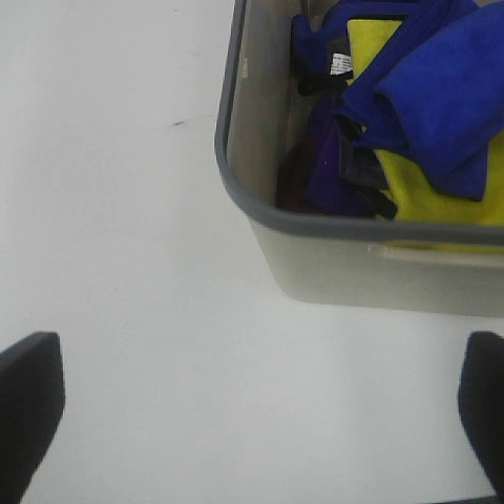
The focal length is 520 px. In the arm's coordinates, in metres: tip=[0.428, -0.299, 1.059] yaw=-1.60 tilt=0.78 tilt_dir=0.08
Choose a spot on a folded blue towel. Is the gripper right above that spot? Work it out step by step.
Folded blue towel: pixel (462, 74)
Going straight down, the gripper lands at: (298, 435)
Error right in the image ≈ 0.123 m
Error up in the image ≈ 0.226 m
Image right, in the arm's axes = (cos(yaw), sin(yaw)) = (cos(-1.60), sin(-1.60)) = (-0.029, -1.000)
Image up, in the arm's axes = (-sin(yaw), cos(yaw)) = (1.000, -0.029)
Move = error right * image right + error up * image up = 0.123 * (-0.029, -1.000) + 0.226 * (1.000, -0.029) = (0.222, -0.130) m
Target = tip + move = (0.428, -0.299) + (0.222, -0.130) = (0.650, -0.429) m
Length of the move = sqrt(0.222^2 + (-0.130)^2) = 0.257 m
Lined up (within 0.02 m)? 0.257 >= 0.02, so no
